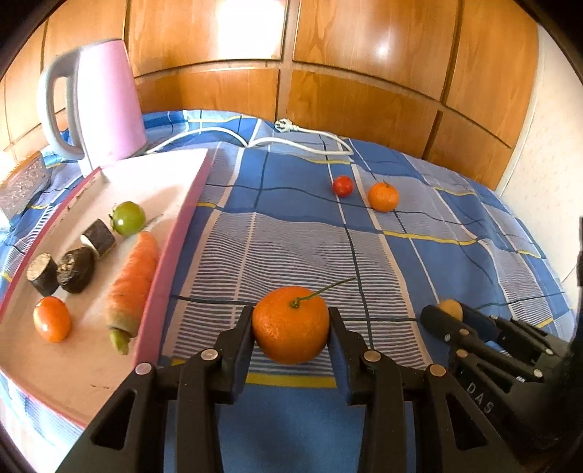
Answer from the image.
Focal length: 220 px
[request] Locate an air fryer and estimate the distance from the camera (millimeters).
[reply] This photo doesn't show any air fryer.
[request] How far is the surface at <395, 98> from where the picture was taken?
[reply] That's 375 millimeters.
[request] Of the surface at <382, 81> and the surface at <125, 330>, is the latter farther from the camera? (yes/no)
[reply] No
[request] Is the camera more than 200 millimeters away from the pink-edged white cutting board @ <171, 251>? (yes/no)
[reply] No
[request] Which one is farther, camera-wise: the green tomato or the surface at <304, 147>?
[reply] Farther: the surface at <304, 147>
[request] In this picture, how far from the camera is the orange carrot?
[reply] Depth: 112 millimeters.
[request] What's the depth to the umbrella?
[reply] I can't spot any umbrella.
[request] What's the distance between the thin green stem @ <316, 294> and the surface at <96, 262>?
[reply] 191 millimeters
